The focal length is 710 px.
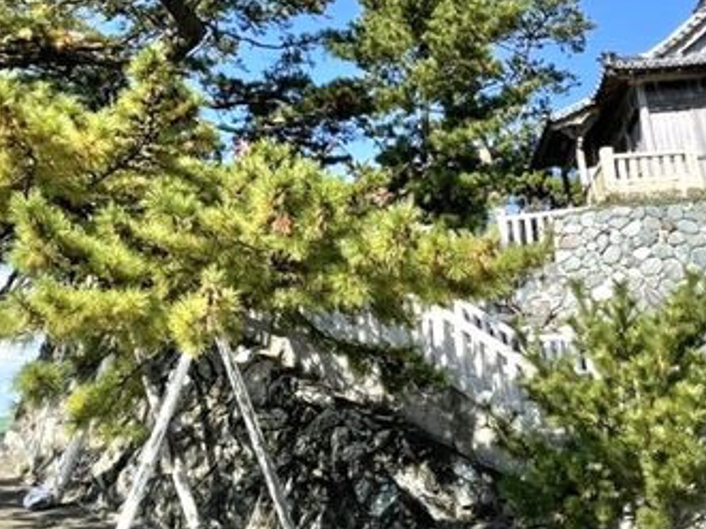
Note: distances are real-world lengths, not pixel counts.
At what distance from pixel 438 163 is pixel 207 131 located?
8.87m

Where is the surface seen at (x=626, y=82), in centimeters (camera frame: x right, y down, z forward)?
(656, -441, 1691)

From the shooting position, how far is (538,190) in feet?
52.1

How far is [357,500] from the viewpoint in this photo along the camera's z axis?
8711 mm

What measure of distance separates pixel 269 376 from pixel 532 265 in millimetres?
5229

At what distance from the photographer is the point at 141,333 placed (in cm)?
554

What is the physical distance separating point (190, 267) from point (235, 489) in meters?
5.41

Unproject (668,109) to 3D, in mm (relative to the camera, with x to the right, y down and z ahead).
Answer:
(7554, -3731, 16938)

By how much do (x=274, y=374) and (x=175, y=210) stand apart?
5.78 m

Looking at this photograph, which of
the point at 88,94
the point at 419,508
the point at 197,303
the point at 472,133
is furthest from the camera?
the point at 472,133

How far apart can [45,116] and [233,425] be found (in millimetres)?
6244

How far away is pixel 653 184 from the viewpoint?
1460 cm

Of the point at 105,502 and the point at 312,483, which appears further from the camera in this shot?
the point at 105,502

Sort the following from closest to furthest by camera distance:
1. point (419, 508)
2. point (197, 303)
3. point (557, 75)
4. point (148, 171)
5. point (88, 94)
point (197, 303)
point (148, 171)
point (419, 508)
point (88, 94)
point (557, 75)

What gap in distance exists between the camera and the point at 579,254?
14.2 meters

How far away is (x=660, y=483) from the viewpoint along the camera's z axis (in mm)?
6154

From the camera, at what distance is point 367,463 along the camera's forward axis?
8.89m

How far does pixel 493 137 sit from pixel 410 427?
25.4 feet

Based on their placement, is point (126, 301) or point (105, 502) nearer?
point (126, 301)

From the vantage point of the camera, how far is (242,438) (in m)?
10.3

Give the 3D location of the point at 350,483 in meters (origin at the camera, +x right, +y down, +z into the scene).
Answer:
(-0.03, 2.59, 8.87)

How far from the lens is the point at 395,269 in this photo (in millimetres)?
5496

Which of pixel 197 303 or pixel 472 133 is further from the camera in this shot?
pixel 472 133
